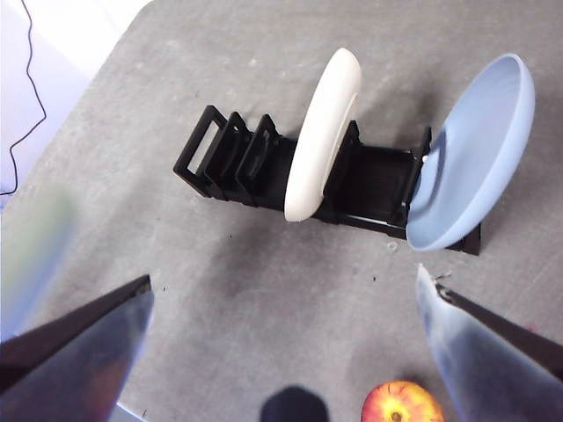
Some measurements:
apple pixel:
[402, 403]
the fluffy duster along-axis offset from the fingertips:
Not visible
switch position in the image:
Not found
